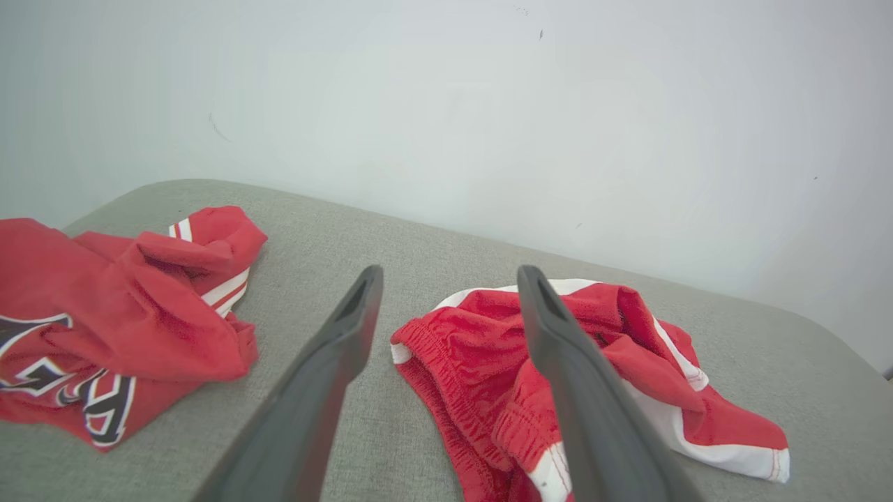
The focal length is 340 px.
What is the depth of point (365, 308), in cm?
8.8
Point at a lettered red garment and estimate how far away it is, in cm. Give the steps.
Position in the image: (125, 314)
Edges: (133, 238), (133, 434)
Span in the image = 434 - 238 = 196 px
Actual span: about 9.7 cm
Distance from the camera = focal length * actual span / span in the image = 340 * 9.7 / 196 = 16.8 cm
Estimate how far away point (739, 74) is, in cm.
45.2
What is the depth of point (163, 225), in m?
0.30
